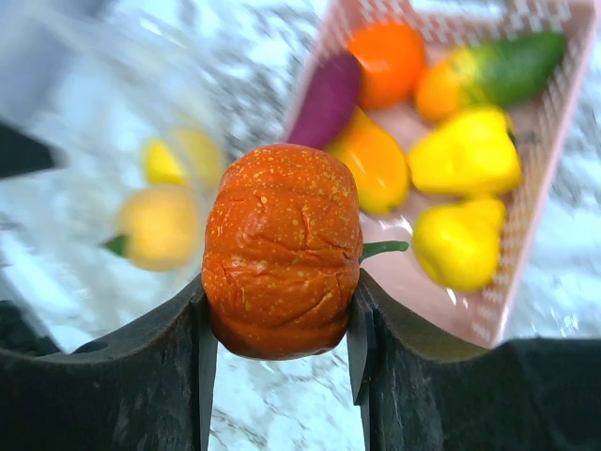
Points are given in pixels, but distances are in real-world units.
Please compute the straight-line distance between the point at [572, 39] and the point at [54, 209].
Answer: Around 23.7 in
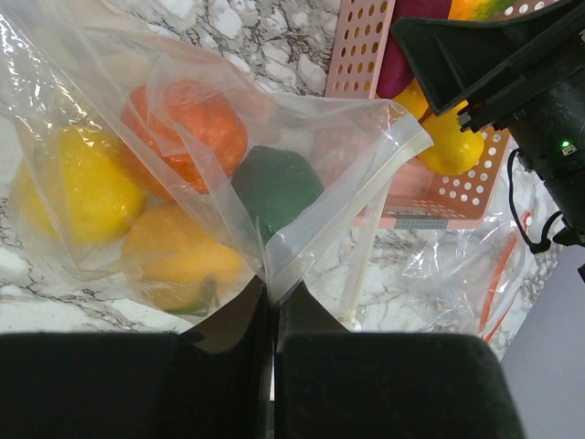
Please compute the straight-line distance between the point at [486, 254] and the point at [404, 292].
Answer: Around 7.4 in
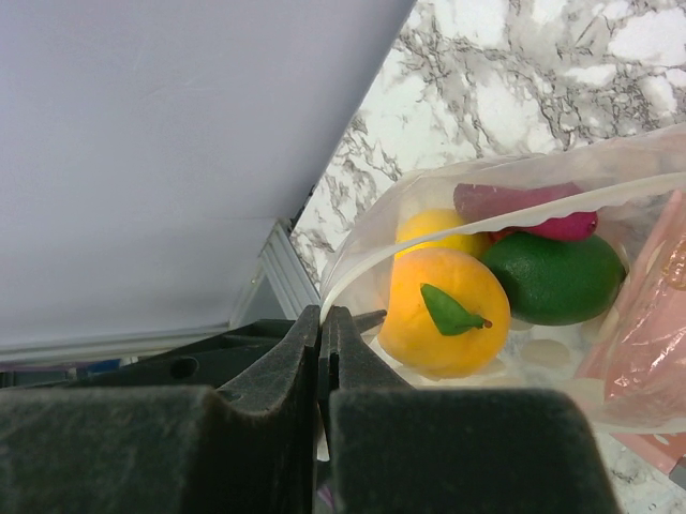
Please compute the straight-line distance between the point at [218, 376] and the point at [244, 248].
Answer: Around 23.7 in
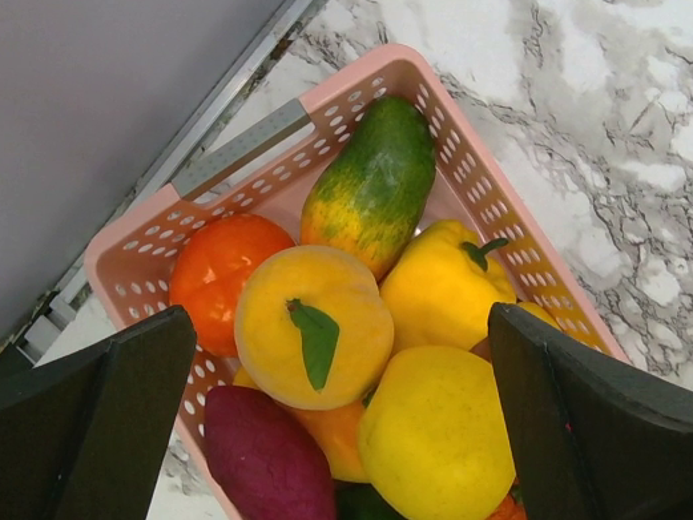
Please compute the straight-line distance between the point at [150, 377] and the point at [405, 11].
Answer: Around 12.3 in
